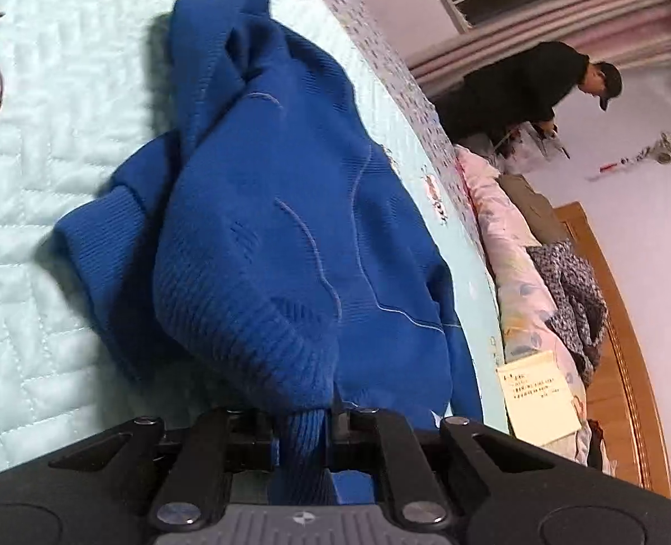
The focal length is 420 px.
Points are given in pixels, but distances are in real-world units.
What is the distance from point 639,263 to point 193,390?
83.95 inches

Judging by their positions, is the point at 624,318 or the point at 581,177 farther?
the point at 581,177

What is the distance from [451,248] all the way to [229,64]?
720 millimetres

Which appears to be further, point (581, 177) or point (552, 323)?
point (581, 177)

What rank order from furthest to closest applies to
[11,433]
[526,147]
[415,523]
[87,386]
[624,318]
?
1. [526,147]
2. [624,318]
3. [87,386]
4. [11,433]
5. [415,523]

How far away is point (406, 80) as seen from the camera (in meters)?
1.376

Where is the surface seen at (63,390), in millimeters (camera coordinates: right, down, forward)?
(-100, 43, 126)

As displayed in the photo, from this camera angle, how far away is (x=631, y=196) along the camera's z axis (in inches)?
72.75

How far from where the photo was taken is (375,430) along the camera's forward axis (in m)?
0.096

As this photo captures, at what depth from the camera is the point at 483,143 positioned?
2258 millimetres

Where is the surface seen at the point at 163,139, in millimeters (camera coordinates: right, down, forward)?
(-88, -70, 197)

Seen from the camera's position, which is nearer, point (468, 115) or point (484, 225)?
point (484, 225)

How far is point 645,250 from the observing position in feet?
5.422

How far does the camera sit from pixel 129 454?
0.072 m

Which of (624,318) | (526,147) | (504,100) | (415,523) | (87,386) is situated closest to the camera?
(415,523)

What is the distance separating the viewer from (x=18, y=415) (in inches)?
4.17

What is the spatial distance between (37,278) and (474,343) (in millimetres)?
759

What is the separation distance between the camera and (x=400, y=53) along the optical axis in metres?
2.285

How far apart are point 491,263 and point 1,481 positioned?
1.446 metres

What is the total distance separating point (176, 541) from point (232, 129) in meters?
0.189

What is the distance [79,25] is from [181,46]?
67 millimetres

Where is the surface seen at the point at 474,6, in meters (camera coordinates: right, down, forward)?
(0.914, -1.693, 2.161)

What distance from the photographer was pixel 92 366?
0.461ft
